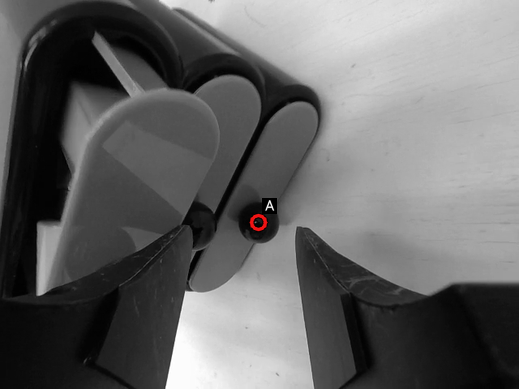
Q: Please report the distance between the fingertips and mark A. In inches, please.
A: 3.1 inches.
